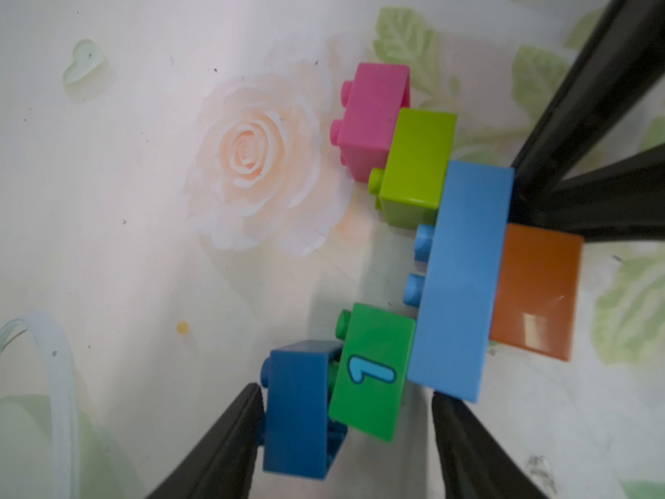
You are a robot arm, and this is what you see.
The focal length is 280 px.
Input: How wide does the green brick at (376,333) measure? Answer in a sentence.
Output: From the image, the width of the green brick at (376,333) is estimated at 2.0 centimeters.
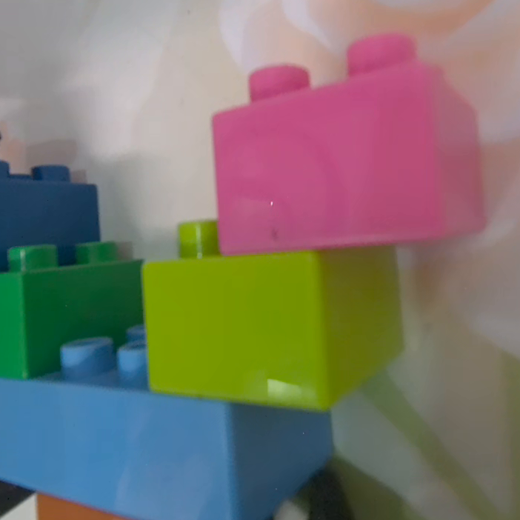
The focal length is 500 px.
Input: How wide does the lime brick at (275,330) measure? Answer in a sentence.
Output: From the image, the width of the lime brick at (275,330) is estimated at 2.0 centimeters.
